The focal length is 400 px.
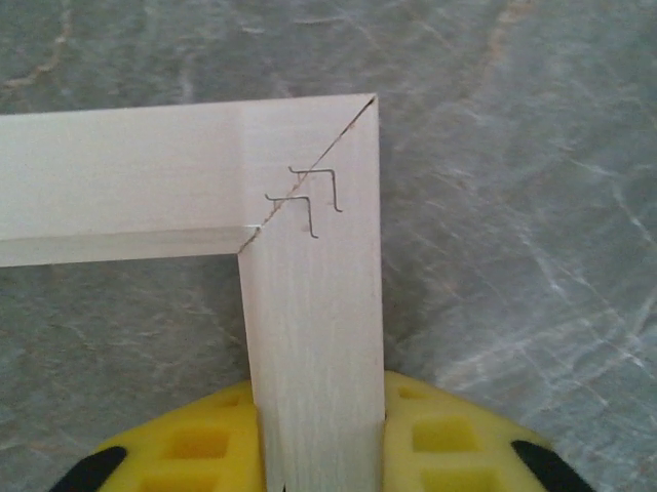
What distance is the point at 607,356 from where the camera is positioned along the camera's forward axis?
9.3 cm

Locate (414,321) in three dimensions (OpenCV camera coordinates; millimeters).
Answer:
(20, 17, 91)

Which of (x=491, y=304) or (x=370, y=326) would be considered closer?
(x=370, y=326)

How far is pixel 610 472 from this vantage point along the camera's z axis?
0.329ft

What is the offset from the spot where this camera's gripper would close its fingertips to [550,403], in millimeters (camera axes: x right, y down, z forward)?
(53, 3, 2)

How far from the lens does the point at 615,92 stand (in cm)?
8.1

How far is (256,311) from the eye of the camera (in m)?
0.066

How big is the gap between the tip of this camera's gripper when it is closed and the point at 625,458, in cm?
7.6

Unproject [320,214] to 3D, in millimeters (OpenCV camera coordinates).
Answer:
(0, -5, 62)

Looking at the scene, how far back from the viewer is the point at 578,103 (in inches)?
3.20

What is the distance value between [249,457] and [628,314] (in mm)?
88

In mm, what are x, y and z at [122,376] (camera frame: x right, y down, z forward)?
(-46, 30, 92)

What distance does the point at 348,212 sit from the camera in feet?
0.203

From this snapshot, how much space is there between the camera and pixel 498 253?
0.088m

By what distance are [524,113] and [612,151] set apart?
21 mm

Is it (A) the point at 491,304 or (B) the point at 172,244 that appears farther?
(A) the point at 491,304

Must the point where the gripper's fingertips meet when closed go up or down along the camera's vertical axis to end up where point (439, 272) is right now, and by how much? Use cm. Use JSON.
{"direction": "up", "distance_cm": 2.9}

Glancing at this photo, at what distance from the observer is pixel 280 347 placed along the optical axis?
0.214 feet

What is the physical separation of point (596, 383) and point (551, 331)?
1.8 centimetres

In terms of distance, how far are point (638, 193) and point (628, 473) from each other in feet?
0.231

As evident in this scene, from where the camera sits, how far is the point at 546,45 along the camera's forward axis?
0.259ft

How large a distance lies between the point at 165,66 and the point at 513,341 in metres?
0.095

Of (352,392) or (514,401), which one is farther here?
(514,401)

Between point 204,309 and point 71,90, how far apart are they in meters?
0.052

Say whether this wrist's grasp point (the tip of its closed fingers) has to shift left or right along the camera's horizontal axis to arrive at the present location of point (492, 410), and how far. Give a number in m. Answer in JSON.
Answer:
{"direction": "right", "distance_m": 0.039}
